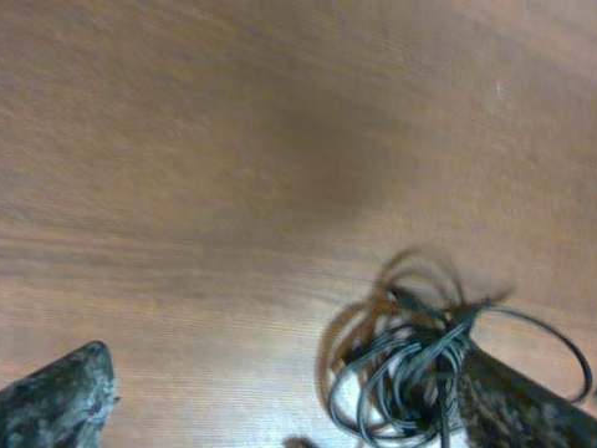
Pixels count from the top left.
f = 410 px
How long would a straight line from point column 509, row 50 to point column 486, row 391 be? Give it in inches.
15.3 inches
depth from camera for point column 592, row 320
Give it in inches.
The depth is 17.9 inches.
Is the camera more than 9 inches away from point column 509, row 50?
Yes
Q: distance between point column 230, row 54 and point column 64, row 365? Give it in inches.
Close to 9.9 inches.
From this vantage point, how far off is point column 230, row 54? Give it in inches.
Close to 11.1 inches.
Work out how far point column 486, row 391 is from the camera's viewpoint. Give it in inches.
Maybe 3.3 inches.
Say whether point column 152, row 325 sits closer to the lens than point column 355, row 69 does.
Yes
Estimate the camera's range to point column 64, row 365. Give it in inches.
Its depth is about 3.0 inches.
